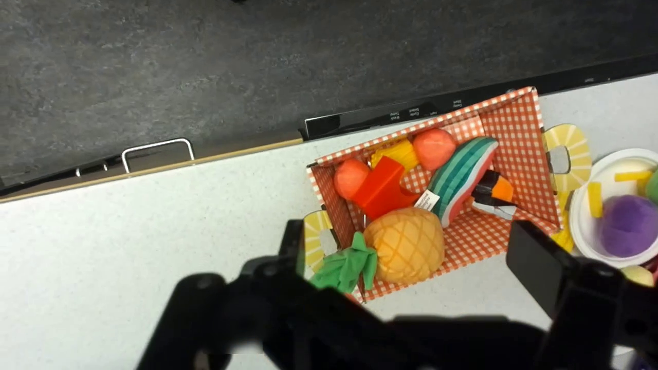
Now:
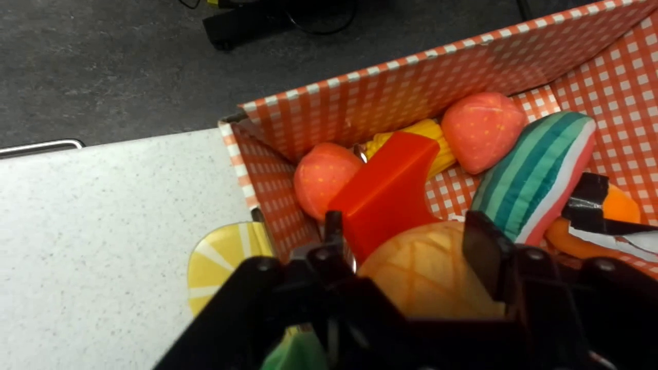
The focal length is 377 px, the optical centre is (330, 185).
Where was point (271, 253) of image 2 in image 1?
[331, 225]
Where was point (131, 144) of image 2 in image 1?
[241, 156]
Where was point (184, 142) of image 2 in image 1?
[270, 154]
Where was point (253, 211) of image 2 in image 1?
[322, 205]
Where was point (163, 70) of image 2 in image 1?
[185, 22]
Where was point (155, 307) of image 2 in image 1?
[260, 240]
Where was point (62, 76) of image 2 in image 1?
[96, 30]
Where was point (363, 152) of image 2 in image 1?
[369, 161]
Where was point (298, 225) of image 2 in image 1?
[337, 203]
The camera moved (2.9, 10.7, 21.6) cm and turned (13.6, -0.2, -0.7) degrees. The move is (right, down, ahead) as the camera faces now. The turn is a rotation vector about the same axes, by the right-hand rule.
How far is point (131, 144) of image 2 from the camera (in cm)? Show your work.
In image 1: (241, 156)
Lens distortion: small
With the camera's turn undone = (241, 156) rotated by (-13.6, 0.2, 0.7) degrees = (241, 245)
Shift in x = 241 - 131 = 110 px
Pixels from centre = 241 - 330 = -89 px
Depth = (focal length * move right - pixels from centre * move ahead) / shift = (377 * 2.9 - (-89) * 21.6) / 110 = (1093.3 - (-1922.4)) / 110 = 3015.7 / 110 = 27.4 cm
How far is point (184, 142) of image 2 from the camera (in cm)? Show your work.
In image 1: (270, 154)
Lens distortion: small
With the camera's turn undone = (270, 154) rotated by (-13.6, 0.2, 0.7) degrees = (271, 243)
Shift in y = 243 - 142 = 101 px
Pixels from centre = 243 - 185 = 58 px
Depth = (focal length * move down - pixels from centre * move ahead) / shift = (377 * 10.7 - 58 * 21.6) / 101 = (4033.9 - 1252.8) / 101 = 2781.1 / 101 = 27.5 cm
